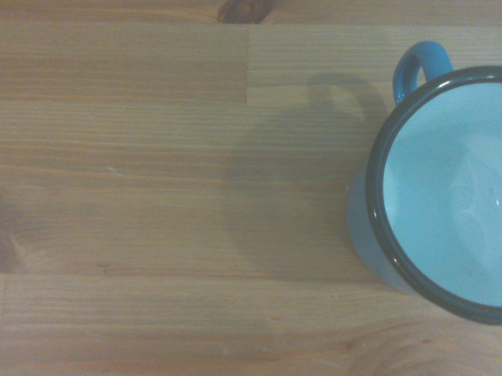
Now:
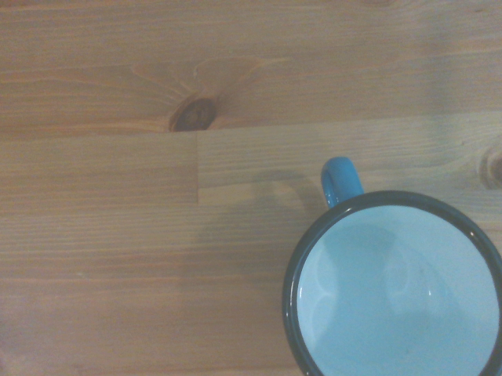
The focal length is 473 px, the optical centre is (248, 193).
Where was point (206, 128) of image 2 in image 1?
[259, 22]
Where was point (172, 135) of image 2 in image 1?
[222, 26]
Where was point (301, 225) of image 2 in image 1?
[359, 134]
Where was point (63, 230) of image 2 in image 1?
[94, 120]
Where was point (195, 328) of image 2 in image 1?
[236, 235]
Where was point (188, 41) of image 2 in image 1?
out of view
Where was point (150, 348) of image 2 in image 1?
[185, 252]
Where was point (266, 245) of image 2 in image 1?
[319, 153]
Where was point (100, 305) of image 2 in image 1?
[131, 204]
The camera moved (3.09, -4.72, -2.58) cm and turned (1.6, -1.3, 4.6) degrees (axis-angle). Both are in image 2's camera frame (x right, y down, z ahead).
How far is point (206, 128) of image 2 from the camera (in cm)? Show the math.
Same point in image 1: (259, 22)
Lens distortion: small
With the camera's turn undone = (259, 22) rotated by (-1.6, 1.3, -4.6) degrees = (256, 36)
Shift in y = 36 − 128 = -92 px
Pixels from centre = 36 − 193 = -157 px
Depth = (focal length × move down − pixels from centre × move ahead) ÷ shift = (473 × (-4.72) − (-157) × (-2.58)) ÷ (-92) = (-2232.56 − 405.06) ÷ (-92) = -2637.62 ÷ (-92) = 28.7 cm
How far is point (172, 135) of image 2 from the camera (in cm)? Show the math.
Same point in image 1: (222, 26)
Lens distortion: small
With the camera's turn undone = (222, 26) rotated by (-1.6, 1.3, -4.6) degrees = (220, 43)
Shift in y = 43 − 135 = -92 px
Pixels from centre = 43 − 193 = -150 px
Depth = (focal length × move down − pixels from centre × move ahead) ÷ shift = (473 × (-4.72) − (-150) × (-2.58)) ÷ (-92) = (-2232.56 − 387) ÷ (-92) = -2619.56 ÷ (-92) = 28.5 cm
